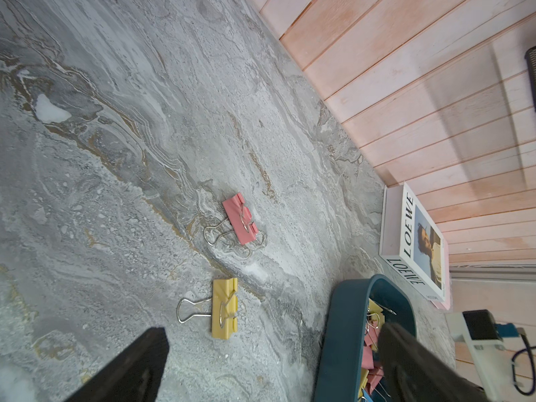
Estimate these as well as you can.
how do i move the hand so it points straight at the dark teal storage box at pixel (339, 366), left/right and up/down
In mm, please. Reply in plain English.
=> Needs 81 millimeters right and 194 millimeters down to point at the dark teal storage box.
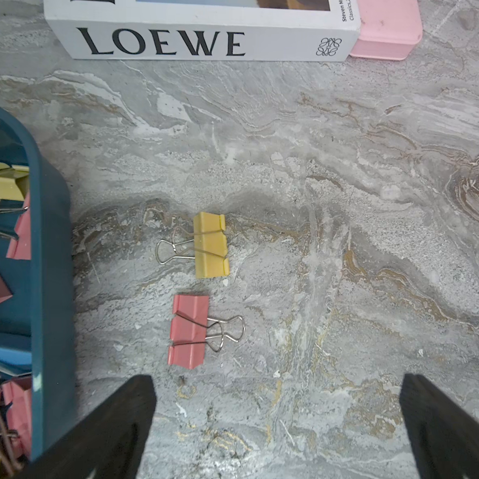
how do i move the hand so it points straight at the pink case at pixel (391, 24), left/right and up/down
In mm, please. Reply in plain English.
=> Needs 117 millimeters right and 145 millimeters up to point at the pink case at pixel (391, 24).
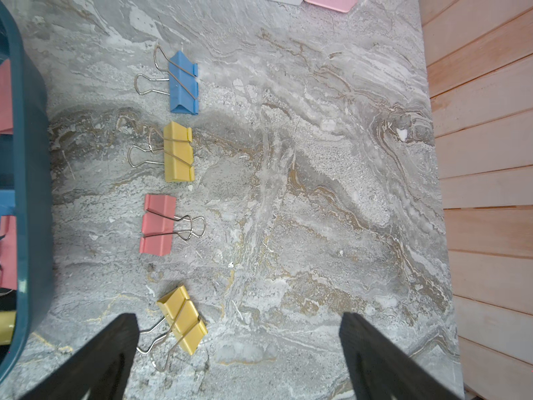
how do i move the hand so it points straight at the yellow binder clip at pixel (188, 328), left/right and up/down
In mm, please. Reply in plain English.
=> Needs 49 millimeters left and 104 millimeters down to point at the yellow binder clip at pixel (188, 328).
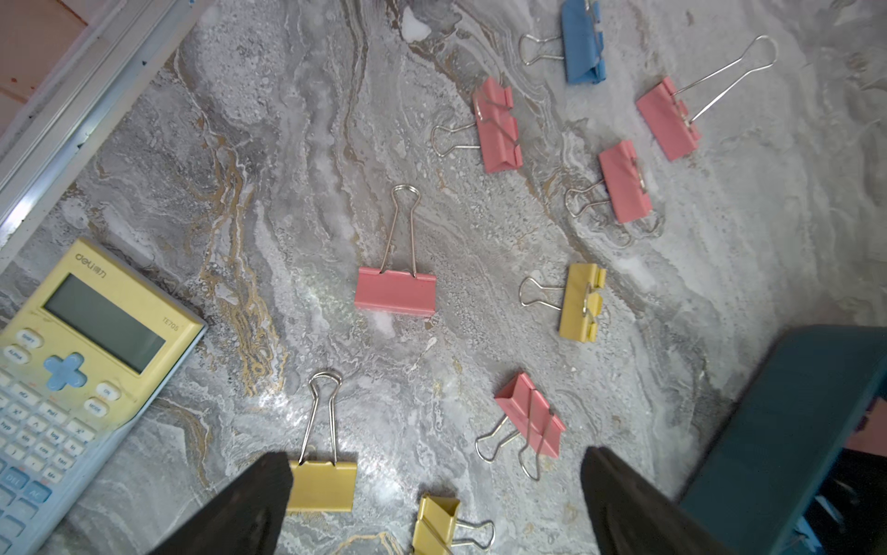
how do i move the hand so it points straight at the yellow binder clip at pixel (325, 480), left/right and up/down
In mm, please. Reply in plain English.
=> Needs 69 millimeters left and 103 millimeters down to point at the yellow binder clip at pixel (325, 480).
